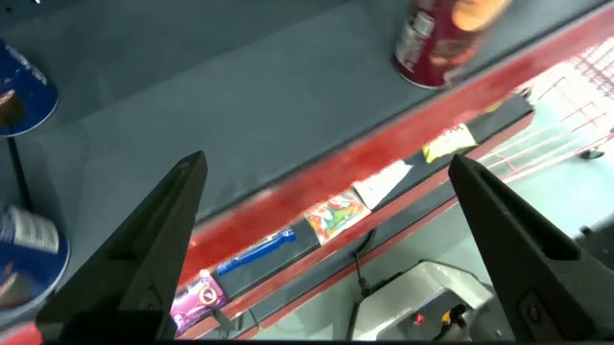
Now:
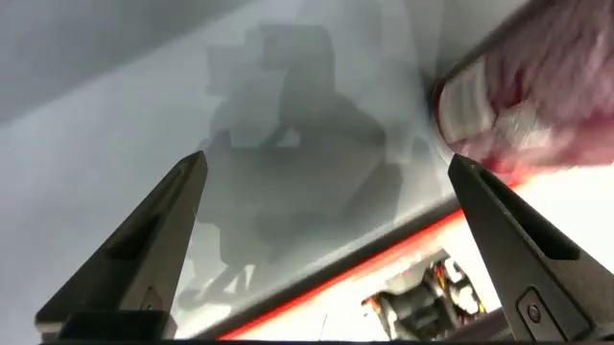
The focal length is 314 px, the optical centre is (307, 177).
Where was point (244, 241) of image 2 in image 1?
[309, 124]
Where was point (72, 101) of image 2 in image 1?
[206, 66]
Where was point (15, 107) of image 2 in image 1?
[174, 71]
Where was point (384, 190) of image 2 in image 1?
[387, 96]
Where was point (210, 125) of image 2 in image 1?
[285, 73]
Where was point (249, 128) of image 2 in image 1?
[308, 73]
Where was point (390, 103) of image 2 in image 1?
[384, 59]
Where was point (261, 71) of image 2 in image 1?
[312, 49]
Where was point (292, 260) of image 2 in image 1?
[339, 131]
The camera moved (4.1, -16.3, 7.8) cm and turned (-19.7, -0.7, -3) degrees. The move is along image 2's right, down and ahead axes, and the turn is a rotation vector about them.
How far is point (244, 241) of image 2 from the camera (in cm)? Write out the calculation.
In image 1: (309, 124)
Lens distortion: small
Without the rotation = (309, 124) rotated by (19.7, 0.7, 3) degrees = (320, 1)
Shift in y = 1 - 241 = -240 px
Pixels from centre = 1 - 177 = -176 px
Depth = (focal length × move down - pixels from centre × move ahead) / shift = (314 × (-16.3) - (-176) × 7.8) / (-240) = (-5118.2 - (-1372.8)) / (-240) = -3745.4 / (-240) = 15.6 cm
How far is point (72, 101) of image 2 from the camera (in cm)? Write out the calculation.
In image 1: (206, 66)
Lens distortion: small
Without the rotation = (206, 66) rotated by (19.7, 0.7, 3) degrees = (199, -85)
Shift in y = -85 - 101 = -186 px
Pixels from centre = -85 - 177 = -262 px
Depth = (focal length × move down - pixels from centre × move ahead) / shift = (314 × (-16.3) - (-262) × 7.8) / (-186) = (-5118.2 - (-2043.6)) / (-186) = -3074.6 / (-186) = 16.5 cm
